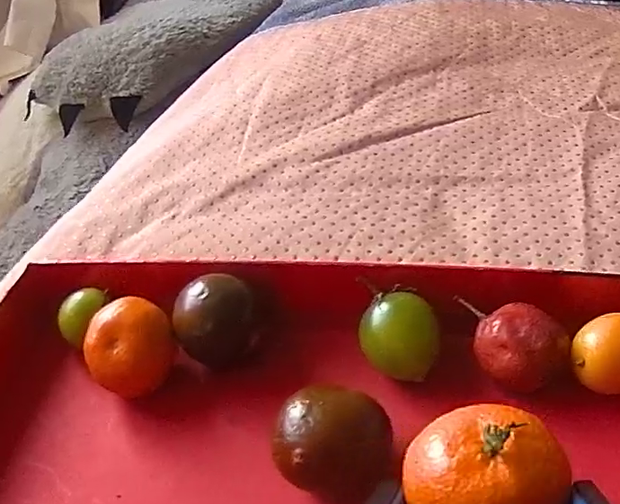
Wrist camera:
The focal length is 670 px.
1. Give the depth of the surface at (x=179, y=178) relative to the camera. [cm]
approximately 38.7 cm
2. Give the depth of the surface at (x=474, y=448) relative to the camera. [cm]
approximately 13.5 cm
3. Give the depth of the surface at (x=376, y=208) relative to the camera. [cm]
approximately 34.4 cm
4. Give the depth of the surface at (x=611, y=40) relative to the camera. [cm]
approximately 47.1 cm
5. Give the depth of the surface at (x=15, y=67) relative to the camera. [cm]
approximately 107.6 cm
